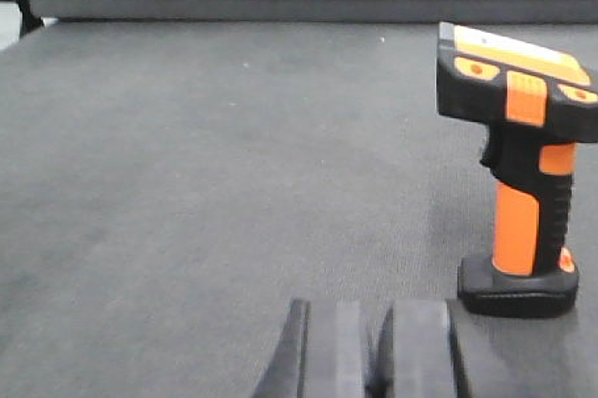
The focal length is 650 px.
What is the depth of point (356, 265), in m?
0.479
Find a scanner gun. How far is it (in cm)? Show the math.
Pixel: (525, 184)
Opposite edges: (515, 317), (525, 43)
Size in the image = sqrt((525 - 515)^2 + (317 - 43)^2) = 274 px
Real size: about 17.6 cm
Depth = focal length * real size / size in the image = 650 * 17.6 / 274 = 41.8 cm
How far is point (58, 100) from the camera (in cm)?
77.1
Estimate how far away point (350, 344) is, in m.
0.098
